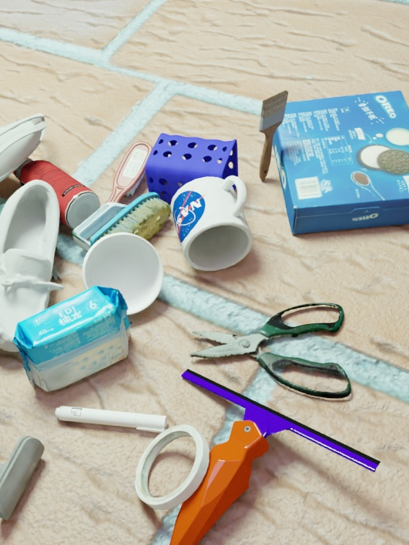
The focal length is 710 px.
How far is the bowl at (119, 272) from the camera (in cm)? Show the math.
Edge pixels: (90, 246), (159, 292)
True span parallel to the image plane ≈ 10.8 cm
Apparent span = √((159 − 90)² + (292 − 246)²) = 83 px
Depth = focal length × true span ÷ apparent span = 710 × 10.8 ÷ 83 = 92.4 cm
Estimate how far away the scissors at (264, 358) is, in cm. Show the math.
Edge pixels: (193, 332), (338, 332)
True span parallel to the image plane ≈ 17.2 cm
Apparent span = 338 − 193 = 145 px
Depth = focal length × true span ÷ apparent span = 710 × 17.2 ÷ 145 = 84.2 cm
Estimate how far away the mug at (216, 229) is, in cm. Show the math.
Edge pixels: (211, 176), (211, 271)
True span parallel to the image plane ≈ 12.6 cm
Apparent span = 271 − 176 = 95 px
Depth = focal length × true span ÷ apparent span = 710 × 12.6 ÷ 95 = 94.2 cm
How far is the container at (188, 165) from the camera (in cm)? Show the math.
Edge pixels: (144, 169), (237, 169)
True span parallel to the image plane ≈ 13.5 cm
Apparent span = 237 − 144 = 93 px
Depth = focal length × true span ÷ apparent span = 710 × 13.5 ÷ 93 = 103.1 cm
